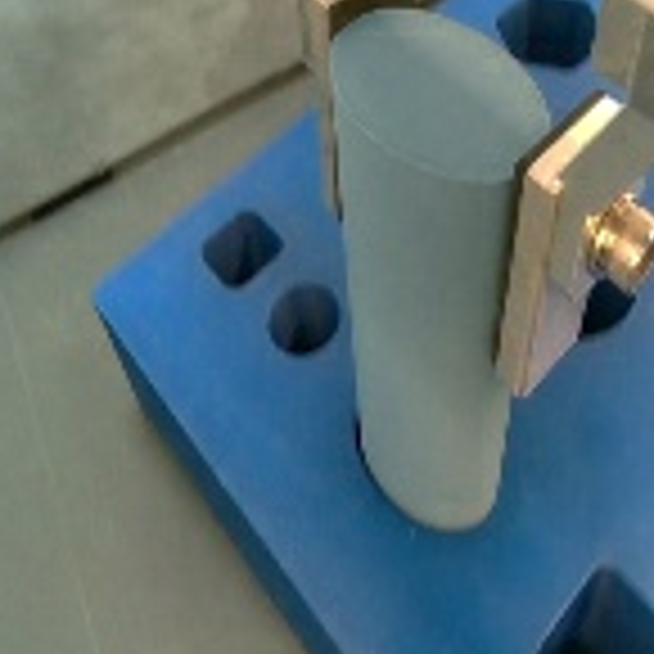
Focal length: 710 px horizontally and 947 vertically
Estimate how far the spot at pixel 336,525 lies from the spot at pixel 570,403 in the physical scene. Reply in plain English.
Somewhere around 6.9 centimetres.

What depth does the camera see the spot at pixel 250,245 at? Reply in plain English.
Close to 25.2 centimetres.

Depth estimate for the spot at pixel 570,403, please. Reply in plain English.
It's 18.8 centimetres away.

